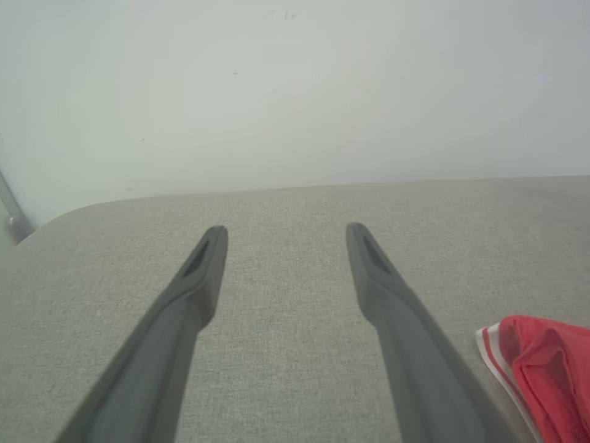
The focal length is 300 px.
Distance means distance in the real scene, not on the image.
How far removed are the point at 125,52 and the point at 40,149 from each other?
11.91 inches

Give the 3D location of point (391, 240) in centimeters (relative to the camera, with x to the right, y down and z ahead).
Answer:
(10.9, 2.2, 33.6)

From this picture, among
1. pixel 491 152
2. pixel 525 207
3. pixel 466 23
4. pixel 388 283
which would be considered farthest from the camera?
pixel 491 152

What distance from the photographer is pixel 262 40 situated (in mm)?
538

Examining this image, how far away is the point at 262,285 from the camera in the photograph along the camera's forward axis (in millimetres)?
288

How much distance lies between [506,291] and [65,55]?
0.779 m

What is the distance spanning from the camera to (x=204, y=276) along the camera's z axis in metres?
0.084

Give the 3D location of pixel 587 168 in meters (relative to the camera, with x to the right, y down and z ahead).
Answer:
(0.718, -0.130, 0.687)

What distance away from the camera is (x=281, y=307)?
0.265 metres

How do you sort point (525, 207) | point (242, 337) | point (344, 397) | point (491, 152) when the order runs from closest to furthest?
point (344, 397) < point (242, 337) < point (525, 207) < point (491, 152)

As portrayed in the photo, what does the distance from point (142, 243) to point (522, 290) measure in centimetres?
40.5

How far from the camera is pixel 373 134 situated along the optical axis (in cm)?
63.2

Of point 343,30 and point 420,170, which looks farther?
point 420,170

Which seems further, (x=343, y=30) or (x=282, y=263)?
(x=343, y=30)

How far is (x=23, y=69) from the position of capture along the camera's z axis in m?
0.552

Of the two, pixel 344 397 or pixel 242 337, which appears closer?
pixel 344 397

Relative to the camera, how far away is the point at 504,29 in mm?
534

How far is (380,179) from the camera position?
68.3 cm

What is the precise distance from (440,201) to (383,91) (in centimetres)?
29.3

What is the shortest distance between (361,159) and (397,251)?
383mm

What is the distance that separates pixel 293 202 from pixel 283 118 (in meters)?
0.257

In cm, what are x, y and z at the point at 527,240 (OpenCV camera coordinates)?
(26.2, 2.1, 32.6)

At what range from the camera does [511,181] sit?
47.7cm
